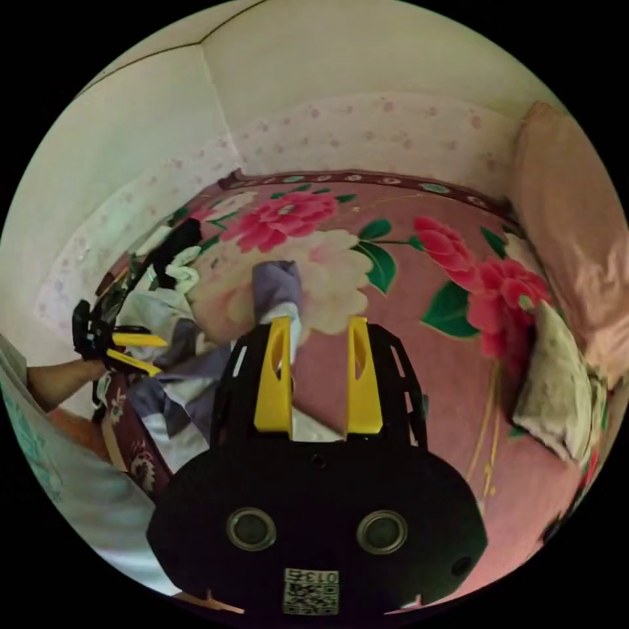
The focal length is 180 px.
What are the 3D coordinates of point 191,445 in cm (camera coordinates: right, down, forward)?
(-21.6, 21.8, 22.8)

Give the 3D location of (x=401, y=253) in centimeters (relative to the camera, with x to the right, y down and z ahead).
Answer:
(24.3, -18.7, 47.6)

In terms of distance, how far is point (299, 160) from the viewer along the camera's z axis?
45.81 inches

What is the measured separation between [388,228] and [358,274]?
26.0 centimetres

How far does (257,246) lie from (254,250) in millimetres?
25

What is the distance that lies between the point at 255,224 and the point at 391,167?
3.159ft

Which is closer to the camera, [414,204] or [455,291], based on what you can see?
[455,291]

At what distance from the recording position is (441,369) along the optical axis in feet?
0.94

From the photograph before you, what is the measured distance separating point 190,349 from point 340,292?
0.36 metres

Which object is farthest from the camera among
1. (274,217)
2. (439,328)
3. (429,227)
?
(274,217)

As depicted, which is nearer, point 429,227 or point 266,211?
point 429,227

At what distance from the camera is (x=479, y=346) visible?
291 millimetres

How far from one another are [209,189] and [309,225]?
1492mm

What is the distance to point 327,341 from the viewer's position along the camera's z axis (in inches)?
14.28

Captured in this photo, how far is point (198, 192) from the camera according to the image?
4.133 ft

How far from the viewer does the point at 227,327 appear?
1.389 feet

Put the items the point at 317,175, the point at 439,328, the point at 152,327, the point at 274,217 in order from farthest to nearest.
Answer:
the point at 317,175, the point at 274,217, the point at 152,327, the point at 439,328

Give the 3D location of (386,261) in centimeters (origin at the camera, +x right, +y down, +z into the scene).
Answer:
(19.2, -15.7, 46.6)

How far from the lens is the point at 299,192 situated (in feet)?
2.95

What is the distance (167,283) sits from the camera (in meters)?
0.52

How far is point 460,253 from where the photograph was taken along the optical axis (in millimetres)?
443

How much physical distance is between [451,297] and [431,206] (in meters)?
0.54

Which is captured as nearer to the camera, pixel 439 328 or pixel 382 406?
pixel 382 406
